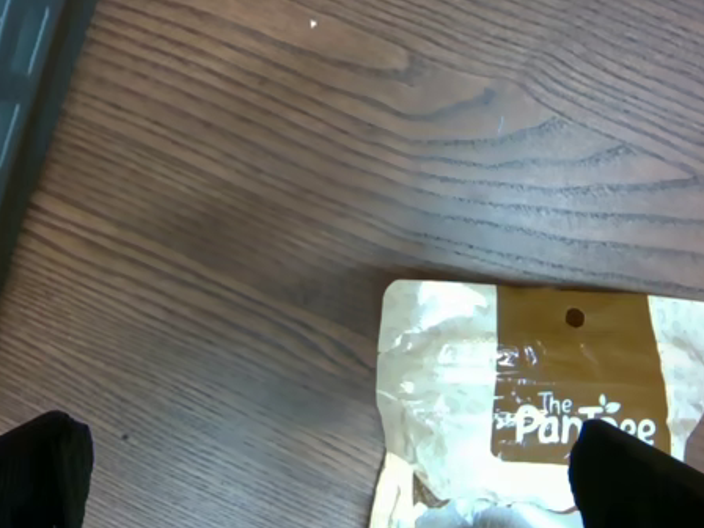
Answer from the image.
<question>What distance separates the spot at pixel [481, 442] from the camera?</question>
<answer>~19.4 cm</answer>
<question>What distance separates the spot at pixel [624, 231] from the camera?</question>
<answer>~22.9 cm</answer>
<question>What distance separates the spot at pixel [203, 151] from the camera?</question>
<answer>~23.0 cm</answer>
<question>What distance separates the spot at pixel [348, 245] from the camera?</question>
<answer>~23.3 cm</answer>
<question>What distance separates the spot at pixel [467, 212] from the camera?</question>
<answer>~23.0 cm</answer>
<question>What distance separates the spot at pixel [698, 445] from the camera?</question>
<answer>~24.0 cm</answer>
